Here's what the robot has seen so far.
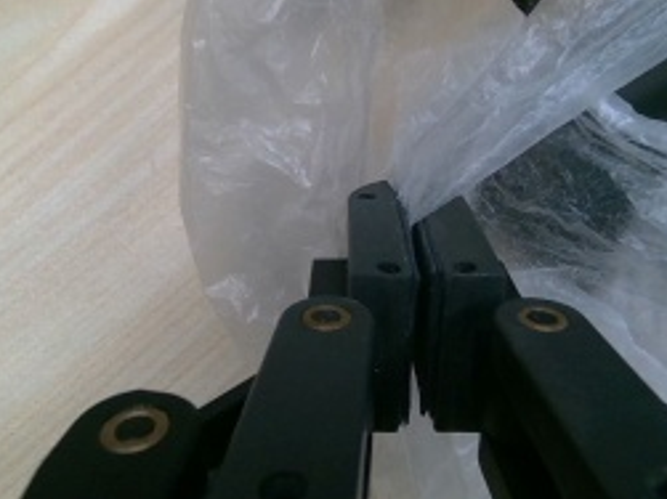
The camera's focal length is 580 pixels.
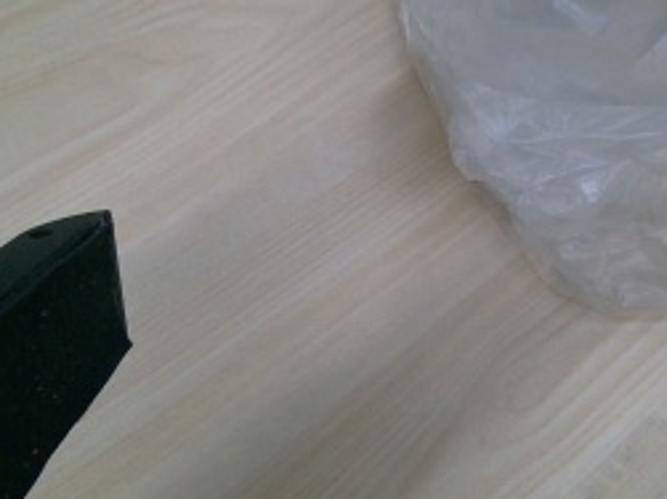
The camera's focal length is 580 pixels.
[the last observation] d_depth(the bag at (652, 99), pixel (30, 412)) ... 6 in
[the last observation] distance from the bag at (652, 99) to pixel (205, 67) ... 7 in
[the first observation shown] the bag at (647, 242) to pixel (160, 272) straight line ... 5 in
